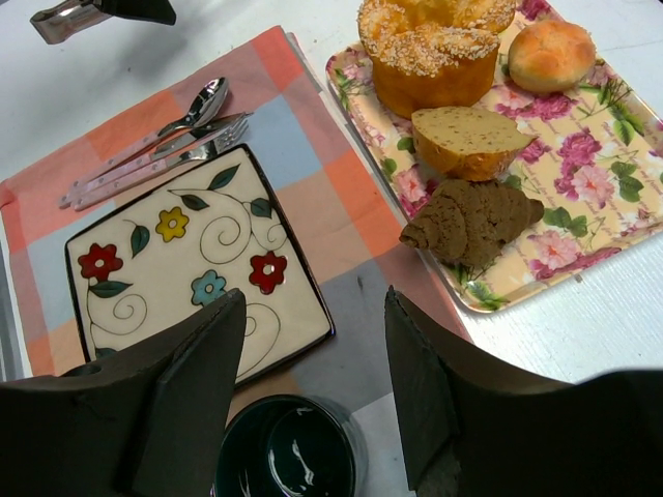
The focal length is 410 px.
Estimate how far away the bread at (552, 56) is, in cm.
34.1
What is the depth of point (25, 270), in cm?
42.0
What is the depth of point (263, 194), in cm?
37.2
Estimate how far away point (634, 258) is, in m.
0.309
